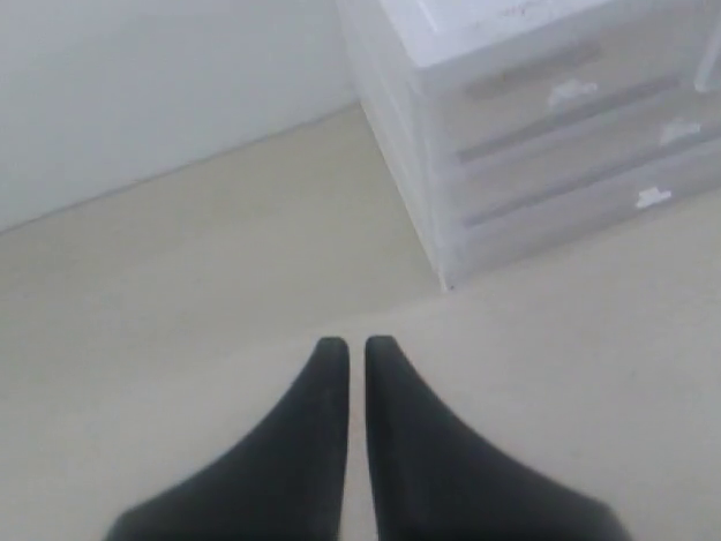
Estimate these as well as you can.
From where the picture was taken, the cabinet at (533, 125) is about 37.0 centimeters away.
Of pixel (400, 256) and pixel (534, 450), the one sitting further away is pixel (400, 256).
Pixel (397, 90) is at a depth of 35.3 centimeters.
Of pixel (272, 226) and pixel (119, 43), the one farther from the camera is pixel (272, 226).
